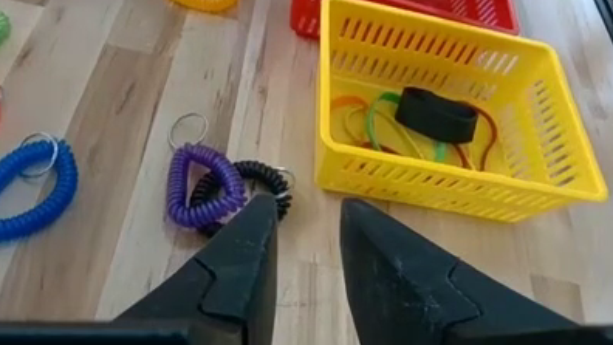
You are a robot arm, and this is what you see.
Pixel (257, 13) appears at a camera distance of 352 mm.
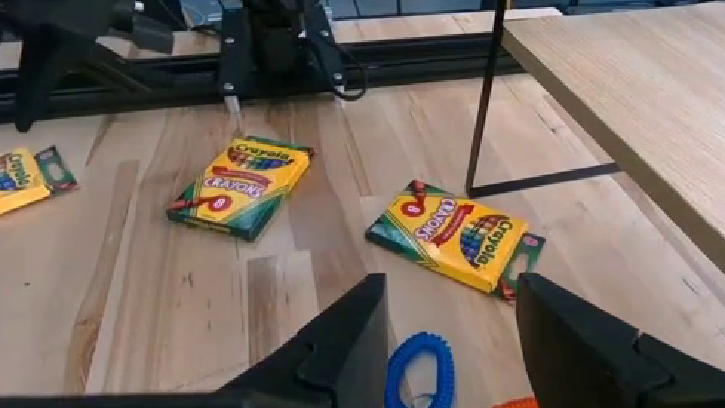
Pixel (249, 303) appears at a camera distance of 321 mm.
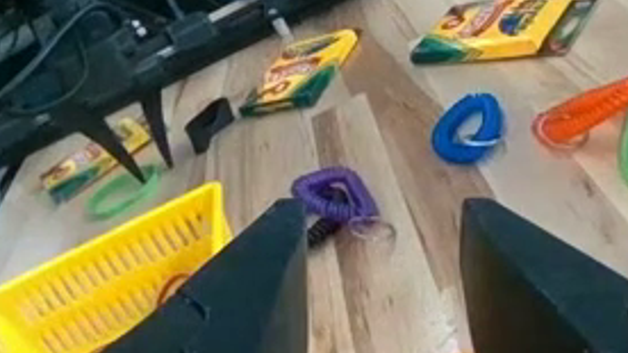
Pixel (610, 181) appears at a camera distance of 340 mm.
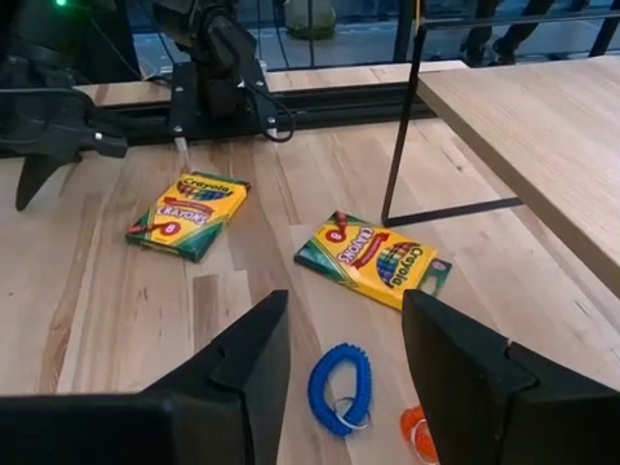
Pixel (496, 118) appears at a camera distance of 260 mm.
